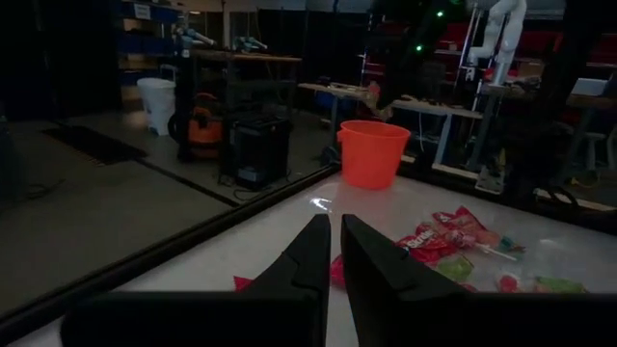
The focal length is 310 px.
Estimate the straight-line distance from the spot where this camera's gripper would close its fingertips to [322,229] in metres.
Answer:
0.021

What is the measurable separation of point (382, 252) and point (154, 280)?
1.134 ft

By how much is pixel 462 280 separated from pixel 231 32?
4.359 m

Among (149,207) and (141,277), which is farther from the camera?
(149,207)

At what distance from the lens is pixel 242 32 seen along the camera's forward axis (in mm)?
4198

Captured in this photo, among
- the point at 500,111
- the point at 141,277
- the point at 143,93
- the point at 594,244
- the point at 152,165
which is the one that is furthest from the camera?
the point at 143,93

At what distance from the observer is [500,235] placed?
18.82 inches

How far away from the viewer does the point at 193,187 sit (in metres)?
2.461

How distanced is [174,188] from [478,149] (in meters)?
2.496

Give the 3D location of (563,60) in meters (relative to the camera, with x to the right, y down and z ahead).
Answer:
(0.445, -0.205, 0.543)

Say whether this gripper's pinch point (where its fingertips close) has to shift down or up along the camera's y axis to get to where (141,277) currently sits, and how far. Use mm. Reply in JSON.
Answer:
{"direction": "down", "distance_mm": 95}

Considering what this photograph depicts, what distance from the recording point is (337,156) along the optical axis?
29.12 inches

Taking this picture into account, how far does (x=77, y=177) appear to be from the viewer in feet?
7.916

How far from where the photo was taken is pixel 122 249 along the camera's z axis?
5.489 feet

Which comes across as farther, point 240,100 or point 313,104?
point 313,104

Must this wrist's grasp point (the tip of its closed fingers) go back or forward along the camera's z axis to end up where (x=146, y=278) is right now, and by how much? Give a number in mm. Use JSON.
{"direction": "forward", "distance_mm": 240}

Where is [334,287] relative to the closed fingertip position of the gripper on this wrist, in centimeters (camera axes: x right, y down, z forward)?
(1.7, 10.9, 24.8)

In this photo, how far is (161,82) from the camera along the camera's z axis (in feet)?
11.410

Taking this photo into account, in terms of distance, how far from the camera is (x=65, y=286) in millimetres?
308

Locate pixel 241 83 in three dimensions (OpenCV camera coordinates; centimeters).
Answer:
(-75.0, -101.0, 338.5)

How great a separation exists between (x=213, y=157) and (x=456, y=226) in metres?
2.685

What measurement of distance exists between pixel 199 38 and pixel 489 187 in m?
3.723

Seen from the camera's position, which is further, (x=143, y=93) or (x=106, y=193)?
(x=143, y=93)

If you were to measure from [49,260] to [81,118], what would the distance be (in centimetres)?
297.2

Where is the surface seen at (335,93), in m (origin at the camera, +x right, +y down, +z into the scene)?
(0.246, -0.840, 3.145)

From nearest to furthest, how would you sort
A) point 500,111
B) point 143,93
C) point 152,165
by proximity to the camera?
point 500,111, point 152,165, point 143,93

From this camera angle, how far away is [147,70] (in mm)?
4037
